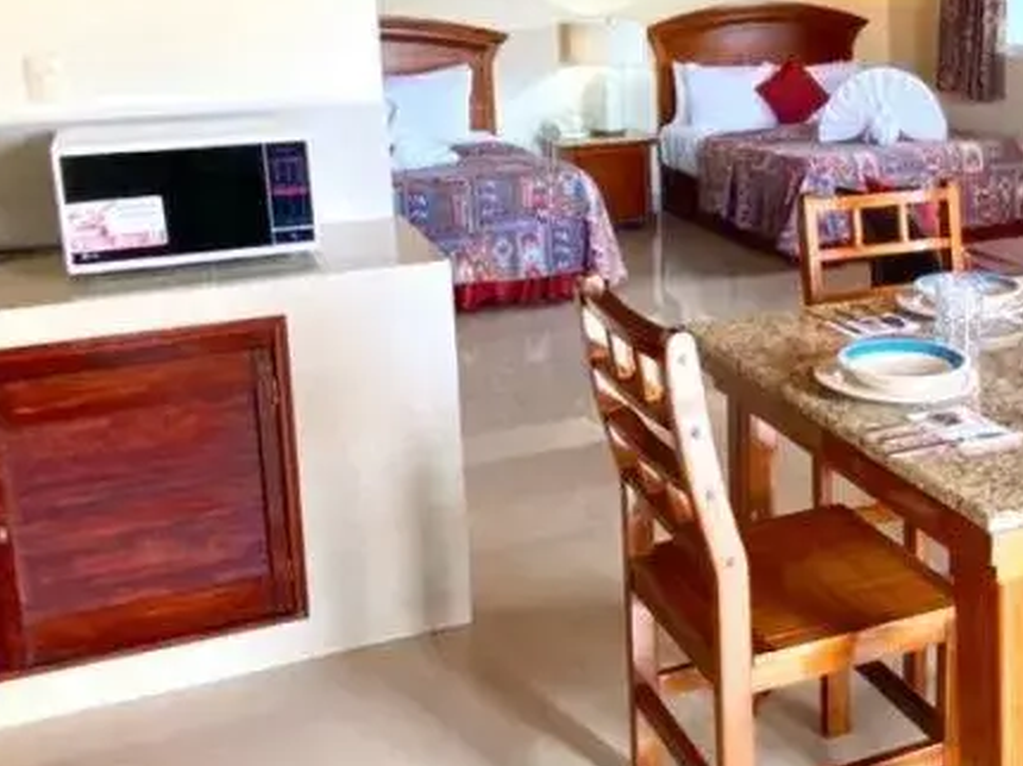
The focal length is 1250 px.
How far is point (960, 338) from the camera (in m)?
2.127
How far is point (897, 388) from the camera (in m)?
1.832
